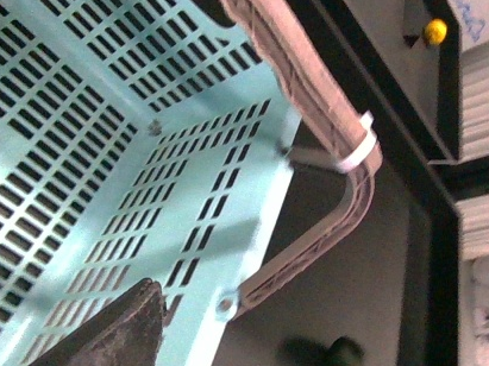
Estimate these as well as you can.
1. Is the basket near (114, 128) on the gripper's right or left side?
Left
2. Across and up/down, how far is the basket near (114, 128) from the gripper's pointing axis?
Left by 20.6 centimetres, then down by 11.4 centimetres
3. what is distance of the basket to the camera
48.2 centimetres
